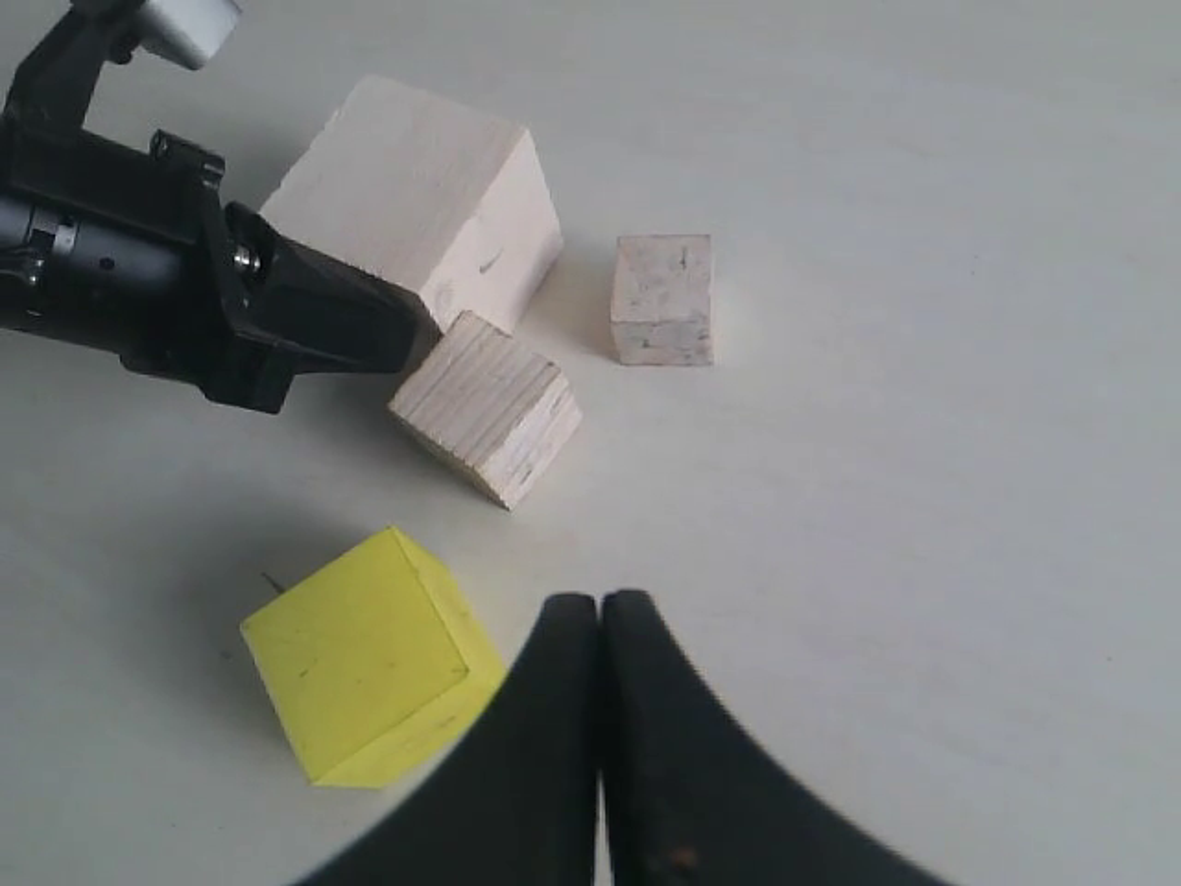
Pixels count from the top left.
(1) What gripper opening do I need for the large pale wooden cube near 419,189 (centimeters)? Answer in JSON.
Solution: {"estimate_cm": 11.0}
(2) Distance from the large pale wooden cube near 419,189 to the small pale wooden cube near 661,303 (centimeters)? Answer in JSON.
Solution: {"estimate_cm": 10.2}
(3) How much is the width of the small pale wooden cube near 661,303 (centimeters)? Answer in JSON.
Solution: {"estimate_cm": 3.8}
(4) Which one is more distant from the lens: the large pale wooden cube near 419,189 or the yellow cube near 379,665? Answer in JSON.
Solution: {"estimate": "large pale wooden cube"}
